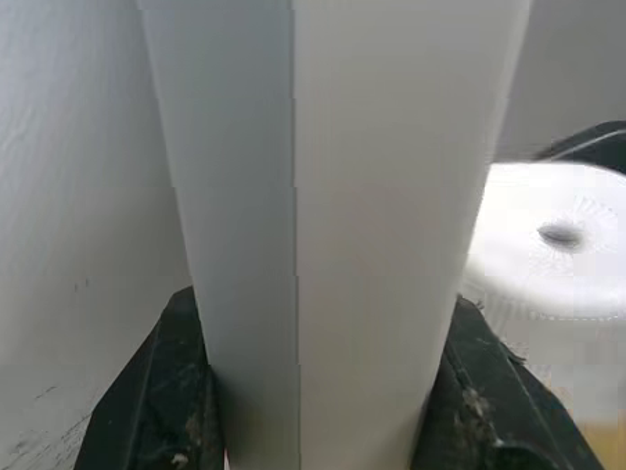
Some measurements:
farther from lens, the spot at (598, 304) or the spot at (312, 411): The spot at (598, 304)
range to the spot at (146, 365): 67 mm
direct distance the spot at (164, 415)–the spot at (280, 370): 14 mm
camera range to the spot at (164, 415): 61 mm
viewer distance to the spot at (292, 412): 65 mm
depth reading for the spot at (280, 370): 61 mm
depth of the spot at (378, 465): 75 mm
